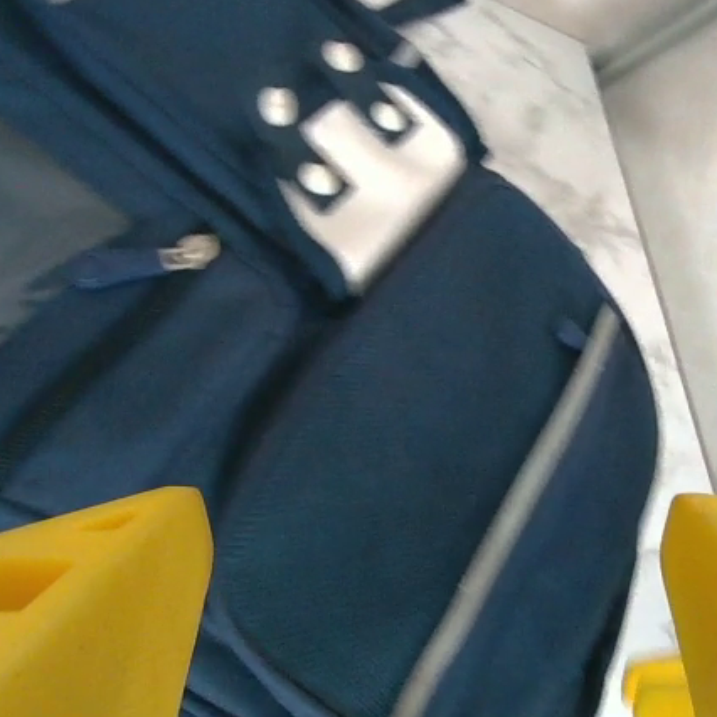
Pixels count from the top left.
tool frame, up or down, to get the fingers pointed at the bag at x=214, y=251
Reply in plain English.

In the tool frame, the vertical direction toward the bag at x=214, y=251 is down.

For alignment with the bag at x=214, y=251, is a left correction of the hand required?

yes

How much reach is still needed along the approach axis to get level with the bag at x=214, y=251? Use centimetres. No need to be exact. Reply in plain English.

The fingertips would draw level with the bag at x=214, y=251 after a forward move of 15 cm.

